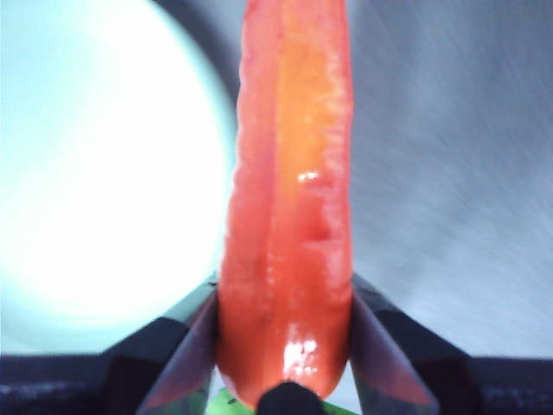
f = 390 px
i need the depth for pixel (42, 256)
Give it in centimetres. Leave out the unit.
21.2
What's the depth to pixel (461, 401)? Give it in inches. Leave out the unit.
2.5
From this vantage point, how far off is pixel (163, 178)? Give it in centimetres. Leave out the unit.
20.0
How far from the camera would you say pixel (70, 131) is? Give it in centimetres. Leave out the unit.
20.1
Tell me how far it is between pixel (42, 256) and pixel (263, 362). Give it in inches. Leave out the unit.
6.7
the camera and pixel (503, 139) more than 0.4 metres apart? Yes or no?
no
